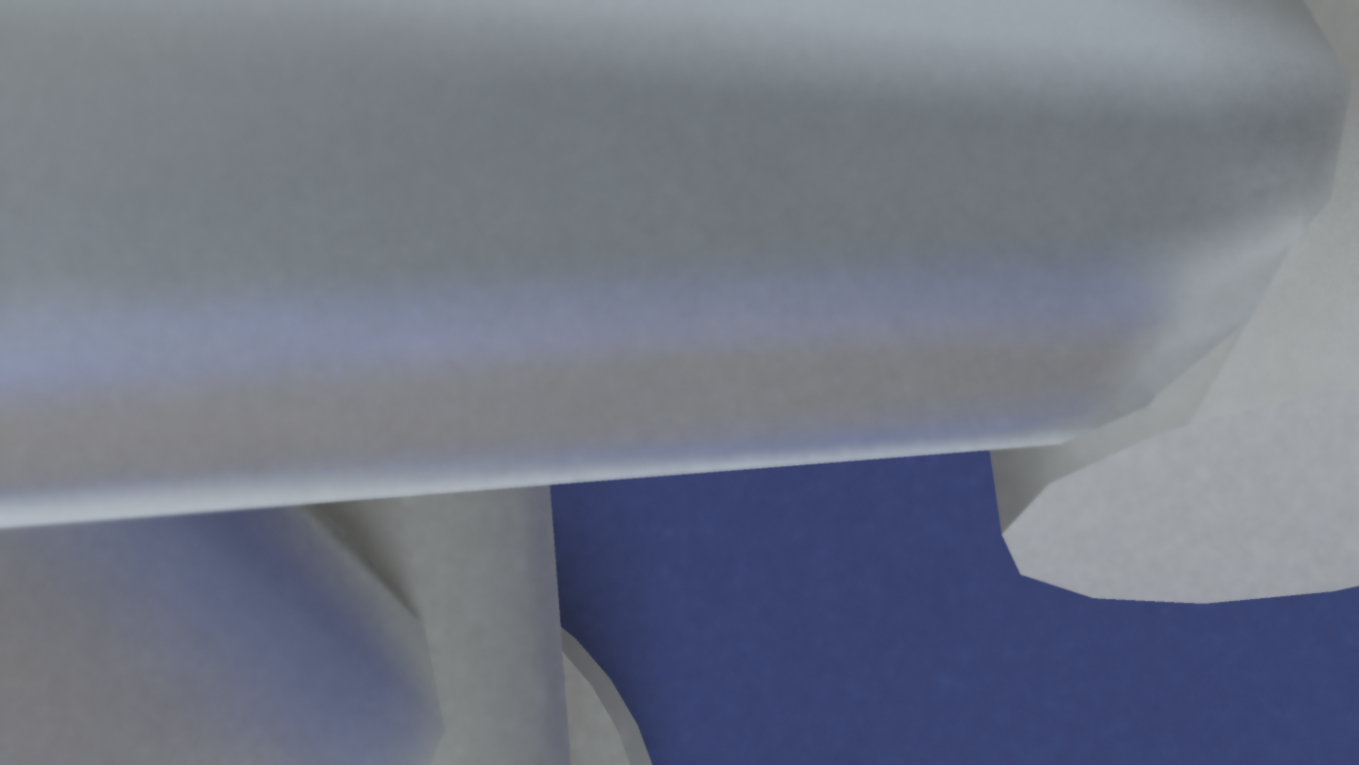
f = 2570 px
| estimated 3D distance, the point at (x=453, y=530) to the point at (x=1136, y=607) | 0.179 m |
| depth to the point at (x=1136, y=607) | 0.512 m |
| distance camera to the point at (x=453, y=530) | 0.386 m |
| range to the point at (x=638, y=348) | 0.249 m |
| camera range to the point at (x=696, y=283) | 0.250 m |
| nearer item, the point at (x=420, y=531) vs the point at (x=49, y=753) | the point at (x=49, y=753) |
